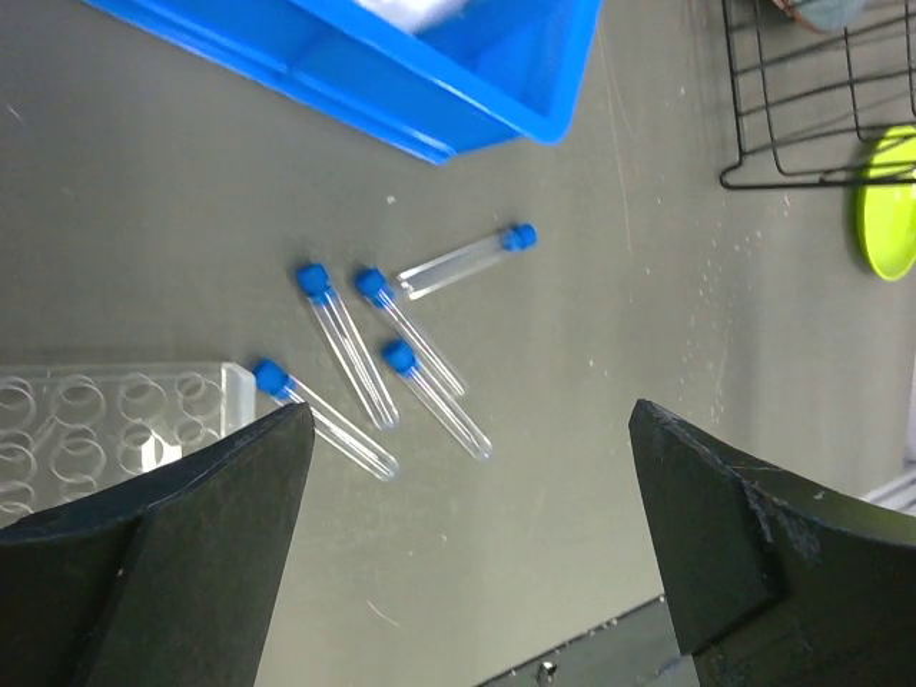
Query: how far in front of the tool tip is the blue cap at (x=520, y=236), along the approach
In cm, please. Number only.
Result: 15.9
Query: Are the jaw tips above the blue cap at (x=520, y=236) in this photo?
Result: No.
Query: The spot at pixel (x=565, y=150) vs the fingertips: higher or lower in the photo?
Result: Higher.
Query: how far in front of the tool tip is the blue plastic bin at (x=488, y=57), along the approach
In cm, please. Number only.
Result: 18.8
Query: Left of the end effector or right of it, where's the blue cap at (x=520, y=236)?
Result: right
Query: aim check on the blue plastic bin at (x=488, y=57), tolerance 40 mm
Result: Yes.
